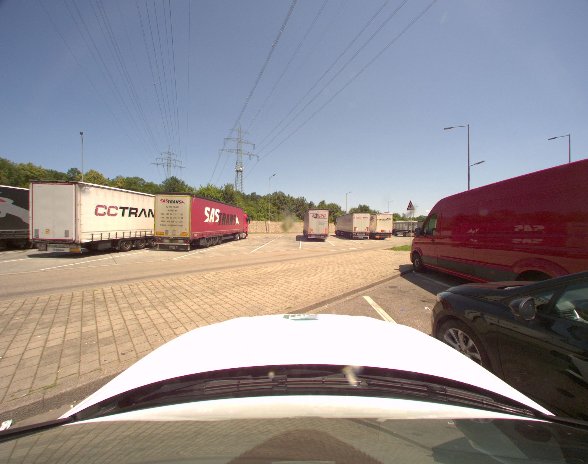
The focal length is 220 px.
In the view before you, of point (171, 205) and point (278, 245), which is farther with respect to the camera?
point (278, 245)

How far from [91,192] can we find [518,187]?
57.2ft

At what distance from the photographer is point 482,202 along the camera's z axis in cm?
495

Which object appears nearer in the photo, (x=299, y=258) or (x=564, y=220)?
(x=564, y=220)

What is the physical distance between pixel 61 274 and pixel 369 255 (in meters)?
13.1

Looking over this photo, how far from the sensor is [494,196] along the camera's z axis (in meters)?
4.66

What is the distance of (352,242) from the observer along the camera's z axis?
2748 centimetres

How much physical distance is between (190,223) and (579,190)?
16376mm

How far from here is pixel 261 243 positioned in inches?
900

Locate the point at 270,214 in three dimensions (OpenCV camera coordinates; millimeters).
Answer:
(-6659, -3838, 52536)

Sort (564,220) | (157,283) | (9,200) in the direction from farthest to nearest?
(9,200) > (157,283) > (564,220)

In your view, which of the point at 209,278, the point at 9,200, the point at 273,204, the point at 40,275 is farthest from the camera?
the point at 273,204

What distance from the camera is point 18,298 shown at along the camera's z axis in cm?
493

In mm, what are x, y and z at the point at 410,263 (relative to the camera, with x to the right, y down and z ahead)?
(4724, 1375, 9273)

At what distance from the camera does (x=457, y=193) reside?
5943 mm

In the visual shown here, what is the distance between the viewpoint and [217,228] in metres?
19.9

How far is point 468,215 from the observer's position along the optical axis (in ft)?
17.8

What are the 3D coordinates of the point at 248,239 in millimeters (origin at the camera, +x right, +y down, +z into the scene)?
(-6427, 1136, 28569)

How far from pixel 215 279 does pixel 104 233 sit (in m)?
11.4

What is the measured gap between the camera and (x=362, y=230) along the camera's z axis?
105 ft

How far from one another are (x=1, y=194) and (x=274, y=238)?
23.1 metres

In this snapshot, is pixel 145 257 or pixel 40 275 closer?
pixel 40 275

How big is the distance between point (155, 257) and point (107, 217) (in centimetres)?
385
